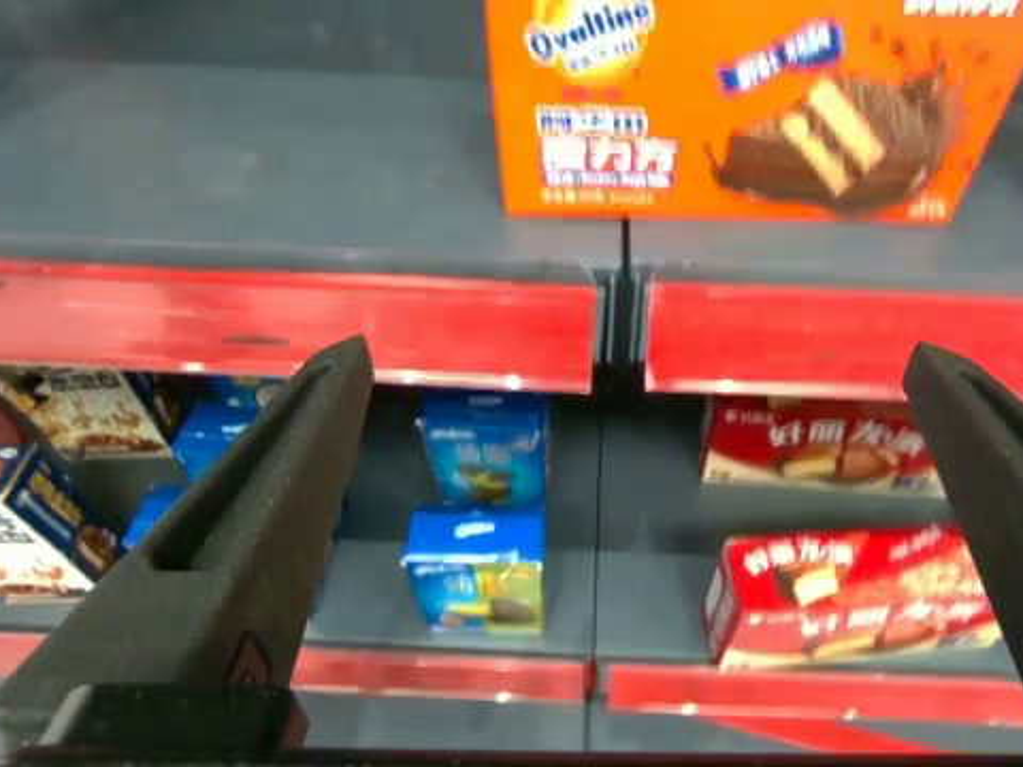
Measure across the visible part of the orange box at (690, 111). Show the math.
Physical size ≈ 17.1 cm
Edge pixels: (495, 111), (1000, 111)
Size in pixels = 1000 - 495 = 505 px
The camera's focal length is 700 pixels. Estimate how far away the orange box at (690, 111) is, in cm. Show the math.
Distance = focal length × physical size / size in pixels = 700 × 17.1 / 505 = 23.7 cm
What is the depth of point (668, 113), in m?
0.24
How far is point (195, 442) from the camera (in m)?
0.54
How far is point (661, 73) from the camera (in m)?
0.23
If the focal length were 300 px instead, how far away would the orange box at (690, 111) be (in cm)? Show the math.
Distance = focal length × physical size / size in pixels = 300 × 17.1 / 505 = 10.2 cm
